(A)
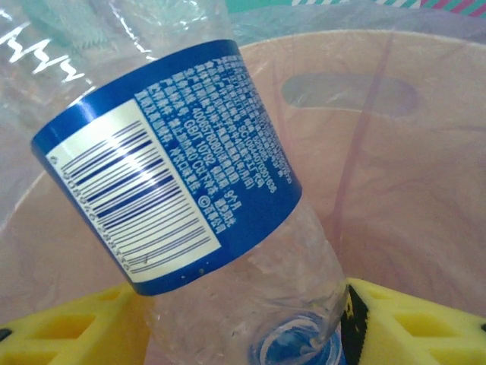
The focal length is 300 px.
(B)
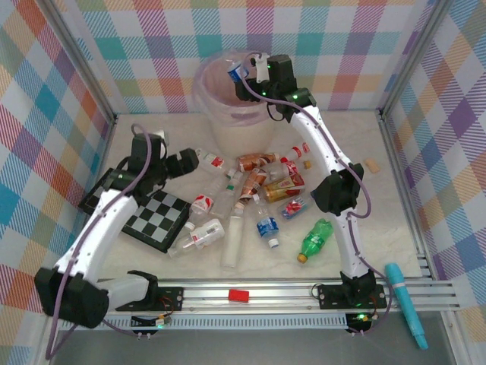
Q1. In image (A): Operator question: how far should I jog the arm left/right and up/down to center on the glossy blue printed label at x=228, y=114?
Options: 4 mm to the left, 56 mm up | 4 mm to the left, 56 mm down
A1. 4 mm to the left, 56 mm up

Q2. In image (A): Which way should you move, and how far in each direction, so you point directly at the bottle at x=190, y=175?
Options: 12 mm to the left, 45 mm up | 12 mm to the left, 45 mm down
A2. 12 mm to the left, 45 mm up

